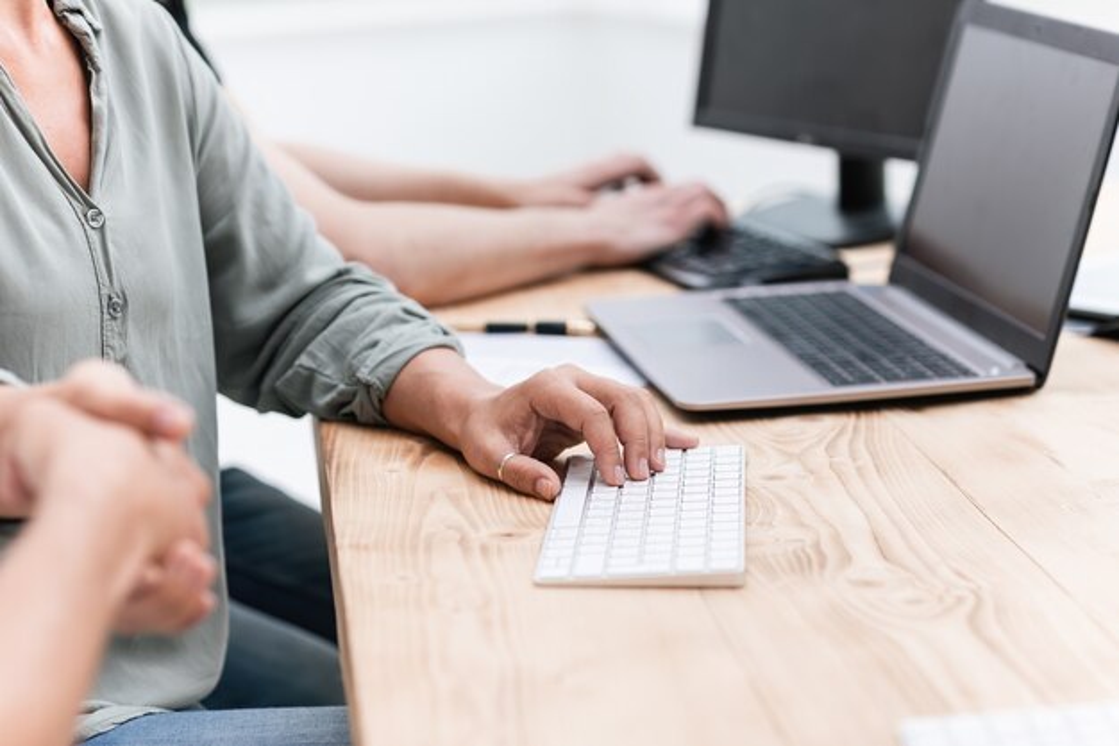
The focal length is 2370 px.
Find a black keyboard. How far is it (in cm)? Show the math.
Position in the image: (848, 339)
Opposite edges: (726, 301), (973, 376)
Apparent size = √((973 - 726)² + (376 - 301)²) = 258 px
Real size ≈ 19.1 cm
Depth = focal length × real size / apparent size = 2370 × 19.1 / 258 = 175.5 cm
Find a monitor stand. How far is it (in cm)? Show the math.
Position in the image: (842, 213)
Opposite edges: (751, 219), (885, 197)
Apparent size = √((885 - 751)² + (219 - 197)²) = 136 px
Real size ≈ 12.5 cm
Depth = focal length × real size / apparent size = 2370 × 12.5 / 136 = 217.8 cm
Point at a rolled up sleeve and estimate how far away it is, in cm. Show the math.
Position in the image: (290, 287)
Opposite edges: (183, 50), (372, 423)
Apparent size = √((372 - 183)² + (423 - 50)²) = 418 px
Real size ≈ 29.5 cm
Depth = focal length × real size / apparent size = 2370 × 29.5 / 418 = 167.3 cm
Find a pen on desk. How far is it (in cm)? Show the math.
Position in the image: (533, 328)
Opposite edges: (454, 328), (597, 328)
Apparent size = 597 - 454 = 143 px
Real size ≈ 11.1 cm
Depth = focal length × real size / apparent size = 2370 × 11.1 / 143 = 184.0 cm
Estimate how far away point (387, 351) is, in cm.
163.2
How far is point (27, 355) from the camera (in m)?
1.500
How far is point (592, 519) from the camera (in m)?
1.456
